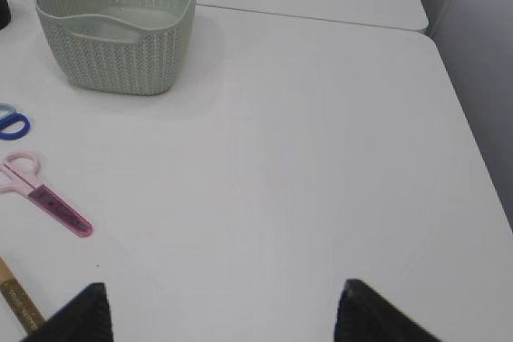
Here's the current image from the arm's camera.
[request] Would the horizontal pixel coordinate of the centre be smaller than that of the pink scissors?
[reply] no
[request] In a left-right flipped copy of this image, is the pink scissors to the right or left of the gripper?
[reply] right
